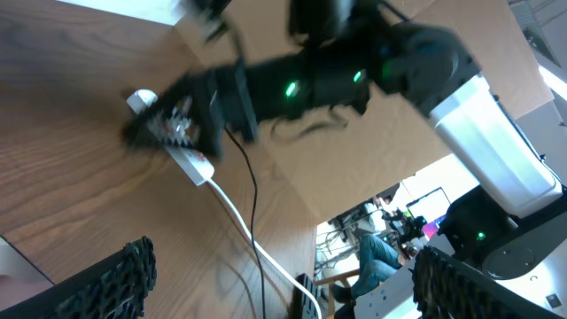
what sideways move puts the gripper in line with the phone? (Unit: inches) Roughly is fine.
left by 9
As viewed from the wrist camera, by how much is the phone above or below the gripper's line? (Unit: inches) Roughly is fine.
down by 5
